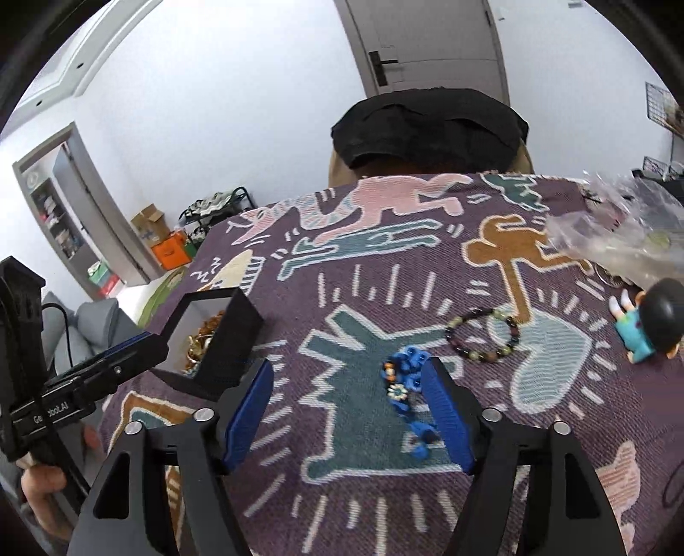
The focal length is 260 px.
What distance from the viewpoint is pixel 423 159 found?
54.6cm

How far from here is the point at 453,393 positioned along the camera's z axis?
0.287 ft

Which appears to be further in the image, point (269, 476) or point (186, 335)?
point (186, 335)

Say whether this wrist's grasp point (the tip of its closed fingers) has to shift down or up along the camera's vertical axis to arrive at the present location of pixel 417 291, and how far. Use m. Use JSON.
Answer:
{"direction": "up", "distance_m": 0.040}

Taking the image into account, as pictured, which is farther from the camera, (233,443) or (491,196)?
(491,196)

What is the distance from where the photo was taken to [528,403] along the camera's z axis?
0.522ft

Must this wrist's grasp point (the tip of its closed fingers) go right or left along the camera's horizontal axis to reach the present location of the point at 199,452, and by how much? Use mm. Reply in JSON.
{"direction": "left", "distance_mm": 42}

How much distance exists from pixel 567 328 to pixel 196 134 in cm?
218.5

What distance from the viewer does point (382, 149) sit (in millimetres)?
528

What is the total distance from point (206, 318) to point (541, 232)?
1.550 ft

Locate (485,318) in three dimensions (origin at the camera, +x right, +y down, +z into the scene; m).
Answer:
(0.133, 0.023, 0.227)

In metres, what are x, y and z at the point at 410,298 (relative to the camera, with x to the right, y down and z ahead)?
(0.067, 0.004, 0.271)

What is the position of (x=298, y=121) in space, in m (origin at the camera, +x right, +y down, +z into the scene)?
(-0.305, -1.098, 1.395)

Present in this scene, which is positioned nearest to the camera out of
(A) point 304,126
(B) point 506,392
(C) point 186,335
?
(B) point 506,392

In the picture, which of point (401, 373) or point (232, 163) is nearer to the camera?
point (401, 373)

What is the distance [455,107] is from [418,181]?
0.943 ft

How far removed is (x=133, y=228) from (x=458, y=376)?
2.918m

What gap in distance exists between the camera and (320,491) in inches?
6.32

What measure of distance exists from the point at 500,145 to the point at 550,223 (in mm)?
329

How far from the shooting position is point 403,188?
0.419 metres

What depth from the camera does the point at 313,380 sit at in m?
0.235

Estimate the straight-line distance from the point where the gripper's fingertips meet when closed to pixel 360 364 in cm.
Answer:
10.9

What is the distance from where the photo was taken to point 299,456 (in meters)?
0.186

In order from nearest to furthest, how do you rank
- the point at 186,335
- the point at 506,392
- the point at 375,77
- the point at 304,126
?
the point at 506,392 < the point at 186,335 < the point at 375,77 < the point at 304,126

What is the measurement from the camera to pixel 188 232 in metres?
1.892

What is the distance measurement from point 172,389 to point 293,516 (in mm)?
225

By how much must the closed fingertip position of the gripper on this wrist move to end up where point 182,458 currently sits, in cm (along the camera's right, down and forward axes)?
(-4.7, 0.9, -7.7)
